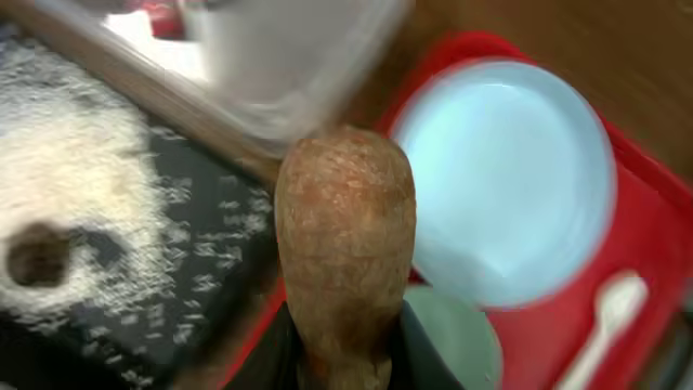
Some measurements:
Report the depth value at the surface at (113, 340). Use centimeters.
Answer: 24.7 centimeters
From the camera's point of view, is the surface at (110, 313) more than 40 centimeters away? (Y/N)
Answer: N
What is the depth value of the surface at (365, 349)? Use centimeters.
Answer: 7.4 centimeters
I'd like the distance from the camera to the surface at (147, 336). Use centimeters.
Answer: 25.1 centimeters
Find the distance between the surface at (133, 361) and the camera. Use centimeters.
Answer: 24.9 centimeters
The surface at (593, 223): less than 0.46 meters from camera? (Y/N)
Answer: Y
